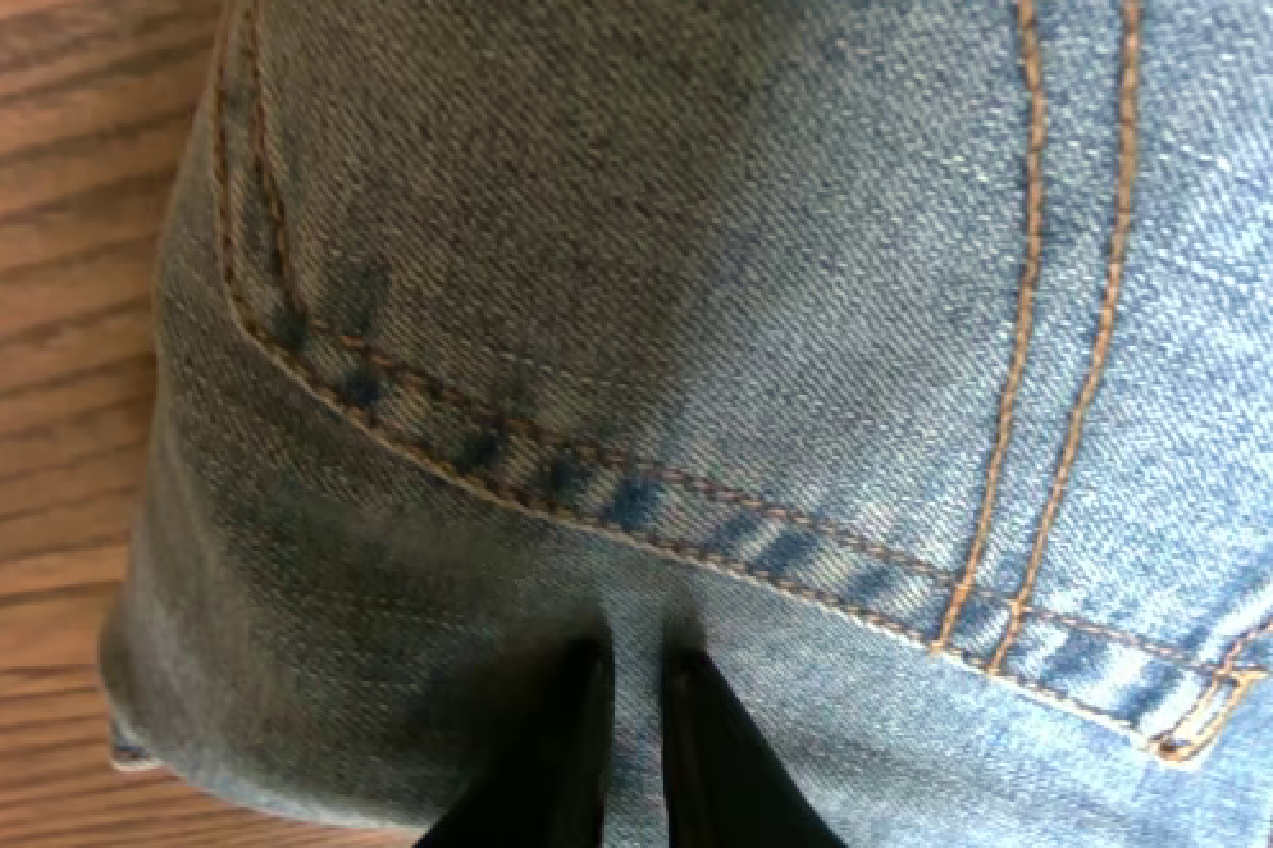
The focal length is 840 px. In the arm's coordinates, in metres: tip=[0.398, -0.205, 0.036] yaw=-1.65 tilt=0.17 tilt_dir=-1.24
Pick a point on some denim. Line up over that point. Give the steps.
Denim: pixel (805, 288)
Going straight down, the gripper lands at: (620, 625)
Gap right in the picture ≈ 0.021 m
Gap up in the picture ≈ 0.043 m
Picture right, in the arm's axes = (cos(yaw), sin(yaw)) = (cos(-1.65), sin(-1.65)) = (-0.079, -0.997)
Picture up, in the arm's axes = (-sin(yaw), cos(yaw)) = (0.997, -0.079)
Move = gap right × picture right + gap up × picture up = 0.021 × (-0.079, -0.997) + 0.043 × (0.997, -0.079) = (0.041, -0.024) m
New position = tip + move = (0.398, -0.205) + (0.041, -0.024) = (0.439, -0.229) m
Length of the move = √(0.041² + (-0.024)²) = 0.048 m
Lined up before the move (within 0.02 m)? 0.048 ≥ 0.02, so no
